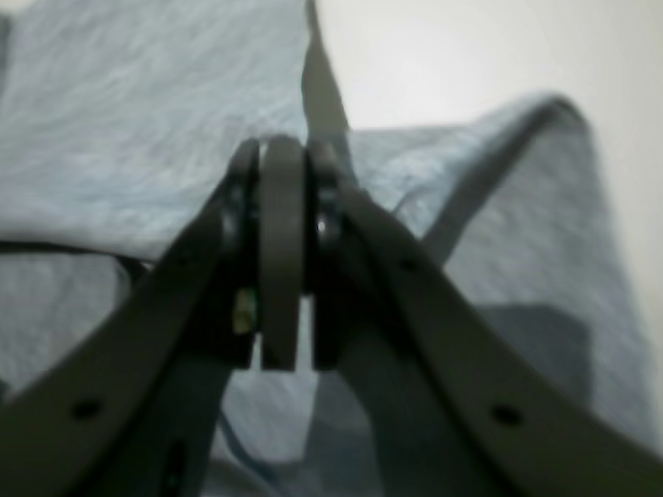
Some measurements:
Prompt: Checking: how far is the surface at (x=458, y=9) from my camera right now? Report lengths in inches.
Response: 6.7 in

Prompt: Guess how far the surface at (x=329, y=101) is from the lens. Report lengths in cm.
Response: 17.6 cm

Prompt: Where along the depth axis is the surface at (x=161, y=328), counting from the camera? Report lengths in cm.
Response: 6.9 cm

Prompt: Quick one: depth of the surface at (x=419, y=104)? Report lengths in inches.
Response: 6.8 in

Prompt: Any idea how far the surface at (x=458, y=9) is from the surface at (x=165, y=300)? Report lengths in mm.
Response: 144 mm

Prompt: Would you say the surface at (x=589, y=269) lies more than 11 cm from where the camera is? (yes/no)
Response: Yes

